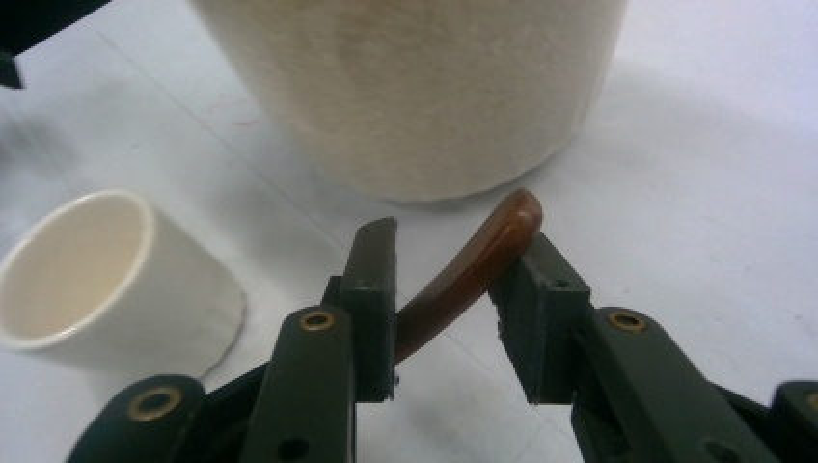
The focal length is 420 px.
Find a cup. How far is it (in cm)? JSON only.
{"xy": [124, 301], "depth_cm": 13.6}
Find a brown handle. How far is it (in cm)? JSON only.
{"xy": [498, 244], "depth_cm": 8.9}
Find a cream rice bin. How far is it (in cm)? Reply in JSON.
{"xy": [431, 93], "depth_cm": 13.3}
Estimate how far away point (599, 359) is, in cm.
6.7
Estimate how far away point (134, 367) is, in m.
0.16
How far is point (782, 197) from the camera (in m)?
0.17
